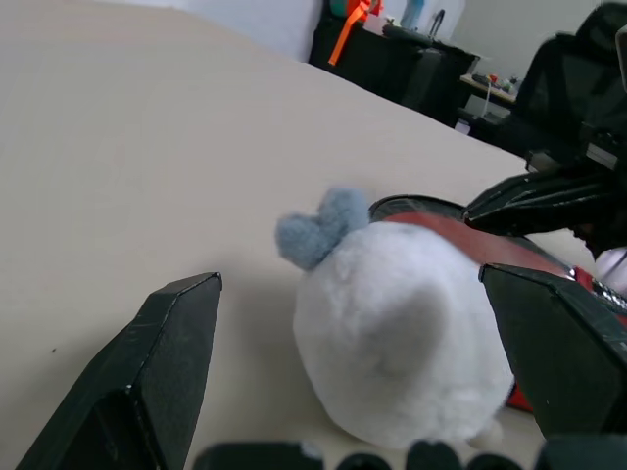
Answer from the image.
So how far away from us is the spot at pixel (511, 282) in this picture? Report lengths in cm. 9.2 cm.
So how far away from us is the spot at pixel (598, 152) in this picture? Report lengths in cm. 19.0 cm.
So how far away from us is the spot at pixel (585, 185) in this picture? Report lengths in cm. 18.9 cm.
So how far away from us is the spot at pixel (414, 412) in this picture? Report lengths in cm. 11.3 cm.
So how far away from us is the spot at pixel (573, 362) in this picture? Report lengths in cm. 6.9 cm.
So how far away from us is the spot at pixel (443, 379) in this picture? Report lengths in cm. 11.1 cm.
